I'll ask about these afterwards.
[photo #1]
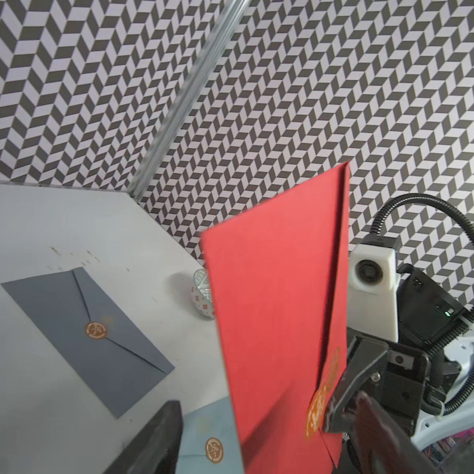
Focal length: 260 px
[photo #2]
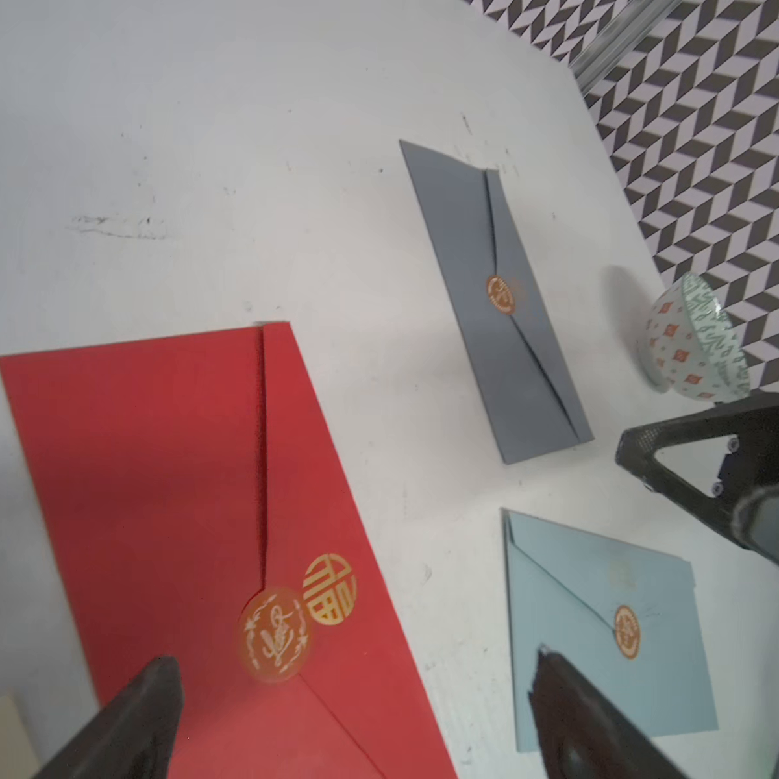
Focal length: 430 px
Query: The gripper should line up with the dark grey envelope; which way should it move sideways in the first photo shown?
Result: left
